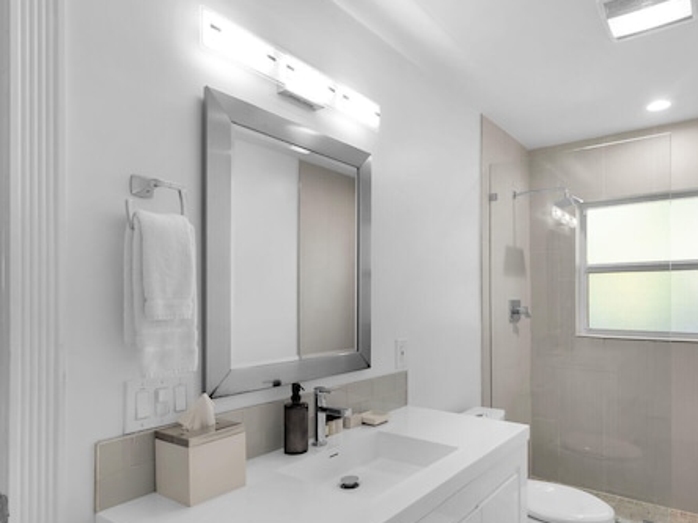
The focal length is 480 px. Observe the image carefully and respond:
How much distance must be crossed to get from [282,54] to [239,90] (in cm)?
20

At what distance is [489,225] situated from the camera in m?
2.73

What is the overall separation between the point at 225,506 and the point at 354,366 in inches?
28.8

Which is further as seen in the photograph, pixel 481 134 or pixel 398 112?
pixel 481 134

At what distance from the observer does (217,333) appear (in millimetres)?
1344

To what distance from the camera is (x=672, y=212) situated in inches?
108

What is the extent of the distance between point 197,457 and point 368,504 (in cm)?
41

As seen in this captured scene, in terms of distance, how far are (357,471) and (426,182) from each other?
51.0 inches

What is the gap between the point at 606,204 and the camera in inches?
103

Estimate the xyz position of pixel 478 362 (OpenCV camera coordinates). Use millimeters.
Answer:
(720, 556, 2544)

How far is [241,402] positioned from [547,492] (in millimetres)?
1736

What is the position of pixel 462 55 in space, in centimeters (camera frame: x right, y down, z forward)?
(51, -90, 212)

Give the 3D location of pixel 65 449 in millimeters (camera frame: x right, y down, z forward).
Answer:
(-589, 400, 1066)

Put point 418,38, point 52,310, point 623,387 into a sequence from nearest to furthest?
point 52,310 → point 418,38 → point 623,387

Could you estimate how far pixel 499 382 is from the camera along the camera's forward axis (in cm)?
264

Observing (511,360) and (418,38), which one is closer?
(418,38)

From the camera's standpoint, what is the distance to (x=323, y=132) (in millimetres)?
1714

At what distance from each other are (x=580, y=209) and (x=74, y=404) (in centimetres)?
250

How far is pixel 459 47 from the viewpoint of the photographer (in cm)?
206

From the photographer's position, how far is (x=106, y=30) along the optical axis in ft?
3.94

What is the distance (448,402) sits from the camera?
2.28m

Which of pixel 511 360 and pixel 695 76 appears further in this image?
pixel 511 360

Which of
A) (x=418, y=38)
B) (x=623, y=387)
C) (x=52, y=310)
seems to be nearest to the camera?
(x=52, y=310)
